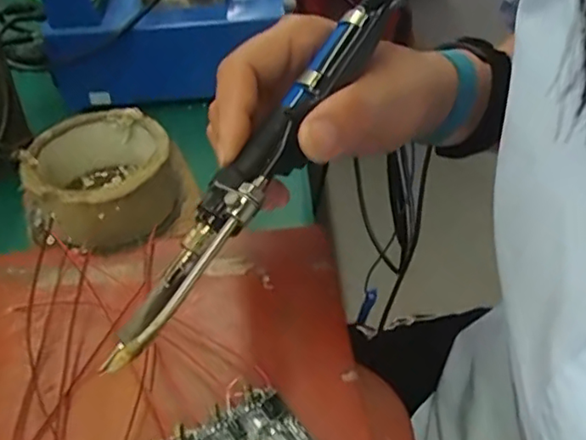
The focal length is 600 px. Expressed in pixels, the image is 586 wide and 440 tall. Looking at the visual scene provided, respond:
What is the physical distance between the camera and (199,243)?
23.6cm

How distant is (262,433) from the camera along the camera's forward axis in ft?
0.791

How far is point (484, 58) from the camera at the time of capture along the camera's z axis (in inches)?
13.75

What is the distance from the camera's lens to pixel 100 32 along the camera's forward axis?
42.3 cm

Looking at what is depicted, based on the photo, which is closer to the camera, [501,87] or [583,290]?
[583,290]

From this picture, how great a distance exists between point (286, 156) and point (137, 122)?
7.34 inches

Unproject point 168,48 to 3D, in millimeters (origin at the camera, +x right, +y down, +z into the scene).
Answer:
(-101, -139, 487)

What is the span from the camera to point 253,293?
11.80 inches

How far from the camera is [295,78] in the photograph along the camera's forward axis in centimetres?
26.7

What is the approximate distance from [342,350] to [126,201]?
15.6 centimetres

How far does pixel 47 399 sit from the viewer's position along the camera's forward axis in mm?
256

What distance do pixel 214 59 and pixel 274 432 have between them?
38.9 centimetres

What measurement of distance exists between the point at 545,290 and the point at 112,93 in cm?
36.0

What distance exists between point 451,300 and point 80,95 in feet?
1.332

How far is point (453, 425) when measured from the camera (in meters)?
0.365

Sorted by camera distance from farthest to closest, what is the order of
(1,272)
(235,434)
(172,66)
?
(172,66)
(1,272)
(235,434)

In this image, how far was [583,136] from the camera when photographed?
9.39 inches

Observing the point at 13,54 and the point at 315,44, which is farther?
the point at 13,54

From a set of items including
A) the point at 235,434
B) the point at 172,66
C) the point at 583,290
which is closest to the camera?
the point at 583,290

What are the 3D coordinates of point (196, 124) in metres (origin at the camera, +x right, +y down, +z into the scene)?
(-0.079, -0.078, 0.490)

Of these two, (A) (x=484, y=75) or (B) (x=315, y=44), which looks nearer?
(B) (x=315, y=44)

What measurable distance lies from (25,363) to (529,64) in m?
0.267

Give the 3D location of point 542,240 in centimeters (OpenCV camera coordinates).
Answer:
(9.8, 0.8, 23.8)
